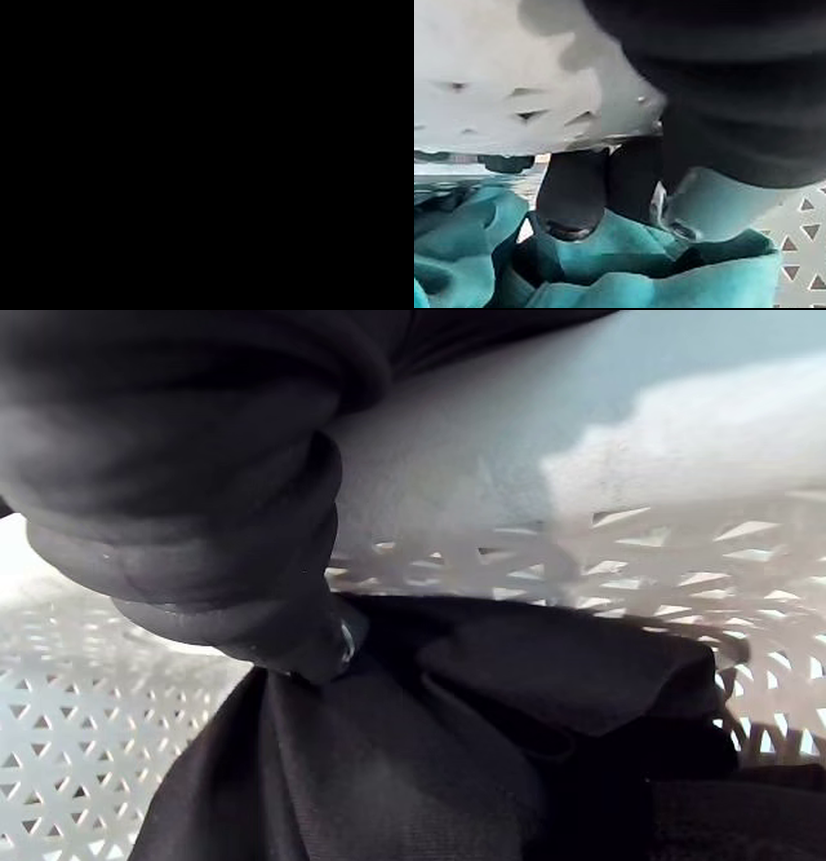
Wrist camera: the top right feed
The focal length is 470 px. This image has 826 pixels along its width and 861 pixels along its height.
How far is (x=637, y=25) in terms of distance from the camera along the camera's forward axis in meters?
0.062

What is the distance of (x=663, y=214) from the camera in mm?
114

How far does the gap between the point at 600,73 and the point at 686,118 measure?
0.058 ft

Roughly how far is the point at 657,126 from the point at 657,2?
5.1 centimetres

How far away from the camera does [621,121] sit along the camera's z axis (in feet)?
0.341

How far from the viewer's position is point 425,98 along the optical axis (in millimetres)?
73

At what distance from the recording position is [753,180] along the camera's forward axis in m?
0.092

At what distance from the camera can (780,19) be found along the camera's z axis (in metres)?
0.057

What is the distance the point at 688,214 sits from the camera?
0.349 ft

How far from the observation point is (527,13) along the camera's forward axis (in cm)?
6.4

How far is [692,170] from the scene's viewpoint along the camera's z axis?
0.318 feet

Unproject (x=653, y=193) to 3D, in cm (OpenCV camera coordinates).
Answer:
(0.8, 0.9, 11.8)

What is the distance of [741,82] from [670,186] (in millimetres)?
41

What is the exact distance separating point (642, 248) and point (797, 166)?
0.067 meters

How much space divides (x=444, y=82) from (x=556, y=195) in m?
0.061

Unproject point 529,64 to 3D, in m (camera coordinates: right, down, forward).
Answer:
(-0.014, -0.014, 0.073)

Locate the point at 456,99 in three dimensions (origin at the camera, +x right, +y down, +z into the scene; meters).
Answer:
(-0.027, -0.009, 0.075)
